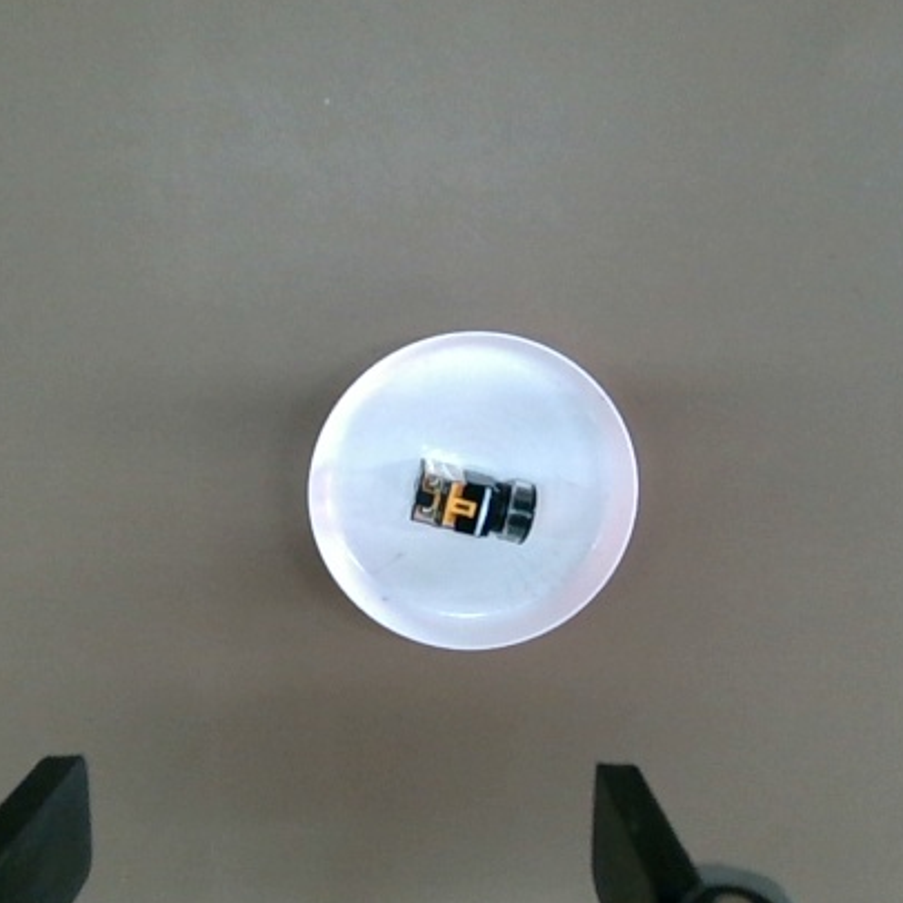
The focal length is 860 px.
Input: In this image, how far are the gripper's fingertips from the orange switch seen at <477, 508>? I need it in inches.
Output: 12.3 inches
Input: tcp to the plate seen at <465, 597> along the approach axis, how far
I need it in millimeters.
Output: 348 millimeters
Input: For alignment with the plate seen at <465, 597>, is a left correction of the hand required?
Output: no
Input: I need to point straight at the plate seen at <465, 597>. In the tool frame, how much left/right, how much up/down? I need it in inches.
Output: 2.0 inches right; 2.2 inches down
